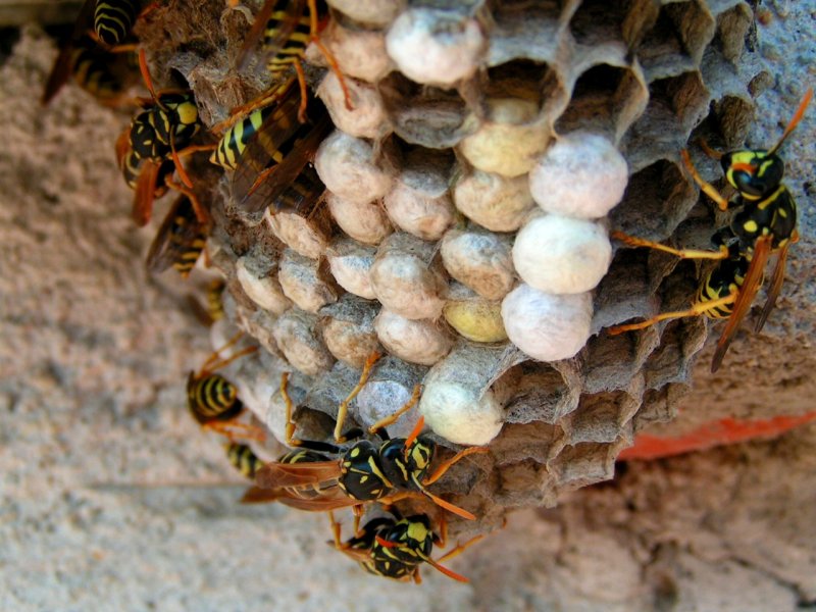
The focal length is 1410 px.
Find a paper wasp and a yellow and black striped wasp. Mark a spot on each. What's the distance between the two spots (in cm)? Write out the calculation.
Paper wasp: pixel (740, 238), depth ≈ 7.7 cm
Yellow and black striped wasp: pixel (358, 468), depth ≈ 8.3 cm
Offset across the image ≈ 2.5 cm
Depth offset = 8.3 - 7.7 = 0.6 cm
Straight-line distance = sqrt(offset across the image^2 + depth offset^2) = sqrt(2.5^2 + 0.6^2) = 2.6 cm
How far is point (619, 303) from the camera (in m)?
0.077
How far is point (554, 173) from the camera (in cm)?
6.9
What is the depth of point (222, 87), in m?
0.080
